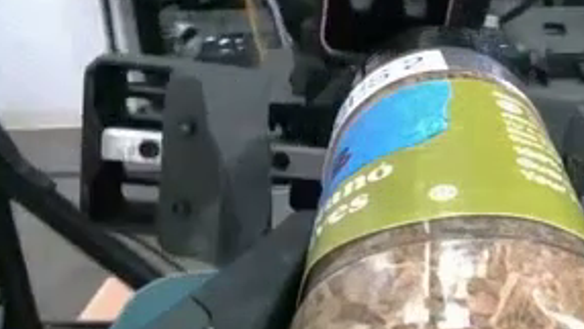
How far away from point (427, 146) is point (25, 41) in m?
3.791

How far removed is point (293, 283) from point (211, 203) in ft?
0.335

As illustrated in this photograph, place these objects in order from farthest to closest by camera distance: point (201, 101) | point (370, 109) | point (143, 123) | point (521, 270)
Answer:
point (143, 123)
point (201, 101)
point (370, 109)
point (521, 270)

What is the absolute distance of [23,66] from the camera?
142.75 inches

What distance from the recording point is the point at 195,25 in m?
3.680

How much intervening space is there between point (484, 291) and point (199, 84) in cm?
13.9

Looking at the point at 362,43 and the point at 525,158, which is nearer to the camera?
the point at 525,158

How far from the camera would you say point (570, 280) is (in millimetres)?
66

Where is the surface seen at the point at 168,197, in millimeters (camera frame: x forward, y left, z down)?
(196, 34, 9)

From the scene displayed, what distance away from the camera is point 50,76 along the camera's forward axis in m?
3.620

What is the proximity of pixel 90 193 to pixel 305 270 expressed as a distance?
0.495 feet

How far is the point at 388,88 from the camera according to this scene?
109 mm

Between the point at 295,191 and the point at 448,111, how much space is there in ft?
0.378

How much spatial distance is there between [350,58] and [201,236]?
0.254 ft

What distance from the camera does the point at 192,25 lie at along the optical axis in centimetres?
367.7

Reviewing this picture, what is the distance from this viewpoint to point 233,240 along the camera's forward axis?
0.171 m

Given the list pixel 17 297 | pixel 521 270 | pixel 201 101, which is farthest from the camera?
pixel 17 297

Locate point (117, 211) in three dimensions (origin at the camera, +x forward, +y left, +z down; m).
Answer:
(0.224, 0.055, 0.015)

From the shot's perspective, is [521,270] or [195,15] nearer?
[521,270]

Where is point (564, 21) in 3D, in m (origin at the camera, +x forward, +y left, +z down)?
(1.206, -0.526, -0.275)

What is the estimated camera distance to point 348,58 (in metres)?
0.220

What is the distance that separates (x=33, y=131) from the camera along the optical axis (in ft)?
12.671

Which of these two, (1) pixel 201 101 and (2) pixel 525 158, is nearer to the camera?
(2) pixel 525 158
